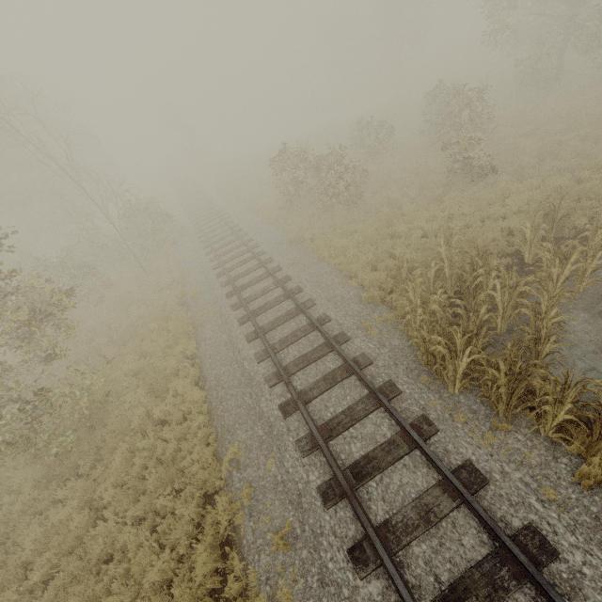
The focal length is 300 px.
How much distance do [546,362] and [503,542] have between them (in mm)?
3783

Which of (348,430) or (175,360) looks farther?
(175,360)

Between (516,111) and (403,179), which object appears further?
(516,111)

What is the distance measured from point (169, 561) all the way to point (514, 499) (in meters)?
6.19

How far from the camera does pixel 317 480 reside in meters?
5.67

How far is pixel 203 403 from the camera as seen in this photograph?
868 cm

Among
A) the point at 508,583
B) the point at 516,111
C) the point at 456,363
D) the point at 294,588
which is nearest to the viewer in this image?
the point at 508,583

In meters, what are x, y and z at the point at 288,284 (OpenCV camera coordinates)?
(-0.47, -0.61, 11.23)

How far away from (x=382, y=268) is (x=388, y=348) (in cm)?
389

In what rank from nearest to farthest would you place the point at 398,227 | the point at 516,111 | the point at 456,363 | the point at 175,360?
the point at 456,363 < the point at 175,360 < the point at 398,227 < the point at 516,111

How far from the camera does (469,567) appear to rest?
417cm

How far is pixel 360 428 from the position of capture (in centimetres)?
616

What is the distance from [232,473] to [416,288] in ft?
19.0

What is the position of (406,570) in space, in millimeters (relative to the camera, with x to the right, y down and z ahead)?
(1528, 3893, 4348)

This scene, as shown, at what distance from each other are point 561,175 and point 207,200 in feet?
71.7

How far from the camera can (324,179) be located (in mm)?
15086

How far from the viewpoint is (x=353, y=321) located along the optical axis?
8.77 m

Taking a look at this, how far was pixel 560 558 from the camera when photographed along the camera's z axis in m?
3.97

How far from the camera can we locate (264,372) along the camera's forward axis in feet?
26.9

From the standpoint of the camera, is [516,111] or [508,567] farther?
[516,111]
